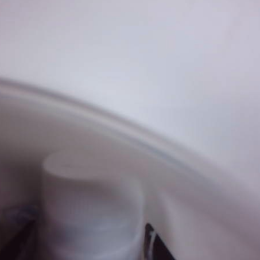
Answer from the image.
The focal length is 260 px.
### Check the distance from my fingertips to the bottle @ (92, 196). A rough figure will do.
approximately 1 cm

